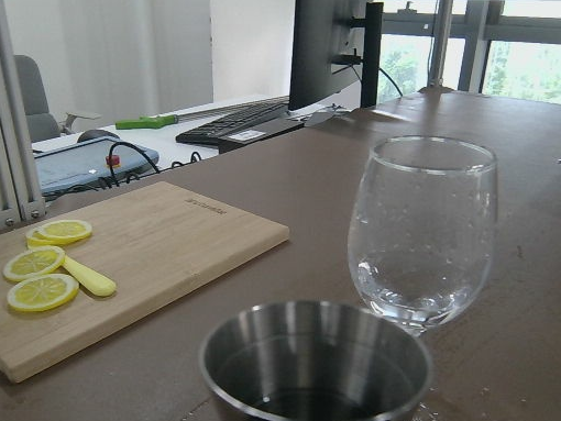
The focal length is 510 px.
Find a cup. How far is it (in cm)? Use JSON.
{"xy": [317, 383], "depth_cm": 20.7}
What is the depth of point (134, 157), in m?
1.124
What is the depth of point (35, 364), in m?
0.395
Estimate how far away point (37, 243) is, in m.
0.550
